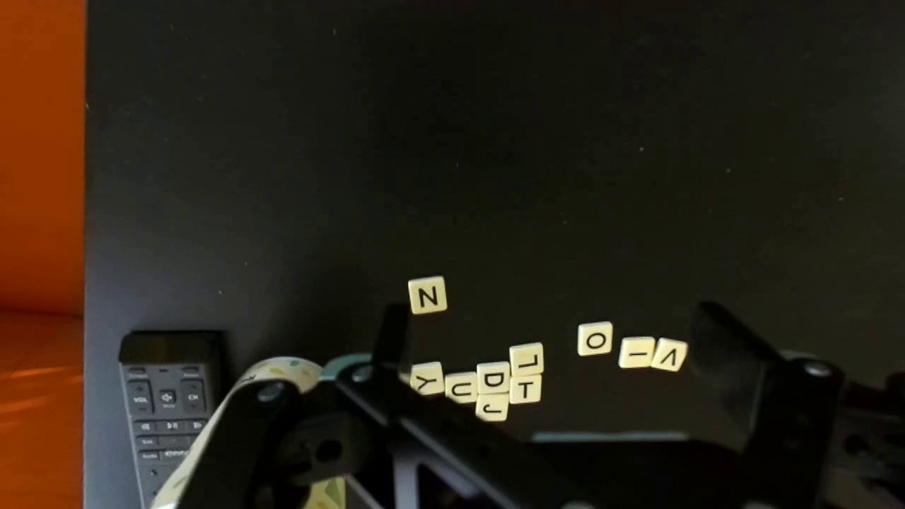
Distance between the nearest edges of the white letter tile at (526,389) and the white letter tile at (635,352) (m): 0.048 meters
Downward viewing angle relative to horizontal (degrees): 68 deg
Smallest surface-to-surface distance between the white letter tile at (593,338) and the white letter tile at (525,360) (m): 0.021 meters
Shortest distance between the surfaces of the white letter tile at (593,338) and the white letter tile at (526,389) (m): 0.026 meters
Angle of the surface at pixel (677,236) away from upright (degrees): 90 deg
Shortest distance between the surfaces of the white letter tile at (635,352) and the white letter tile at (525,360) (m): 0.047 meters
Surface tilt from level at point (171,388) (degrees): 6 deg
